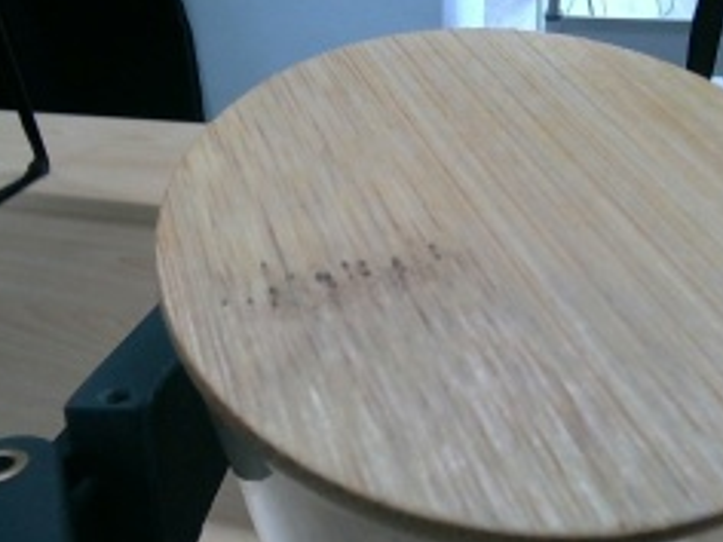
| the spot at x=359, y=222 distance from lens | 6.8 cm |
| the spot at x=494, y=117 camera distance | 8.1 cm |
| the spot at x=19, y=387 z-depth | 27.2 cm |
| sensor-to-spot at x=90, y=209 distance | 41.1 cm |
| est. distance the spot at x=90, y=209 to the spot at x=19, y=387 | 16.4 cm |
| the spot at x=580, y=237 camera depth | 6.6 cm |
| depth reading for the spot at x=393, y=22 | 193.4 cm |
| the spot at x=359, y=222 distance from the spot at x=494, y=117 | 2.5 cm |
